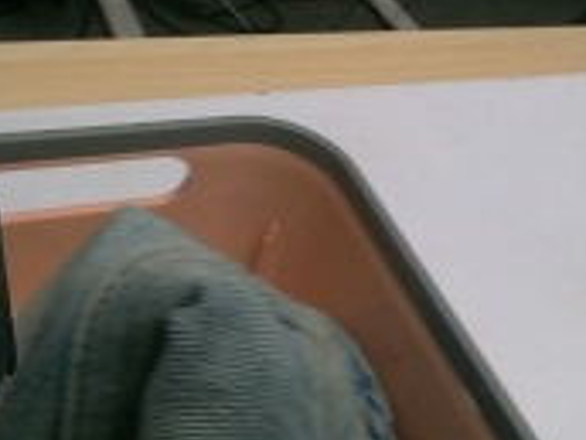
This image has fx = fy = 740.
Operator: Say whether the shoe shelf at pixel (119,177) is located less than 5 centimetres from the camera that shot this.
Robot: Not in view.
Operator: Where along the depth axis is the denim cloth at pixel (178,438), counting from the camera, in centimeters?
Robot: 11.1 centimetres.
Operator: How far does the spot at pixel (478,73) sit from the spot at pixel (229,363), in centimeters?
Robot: 51.3 centimetres.
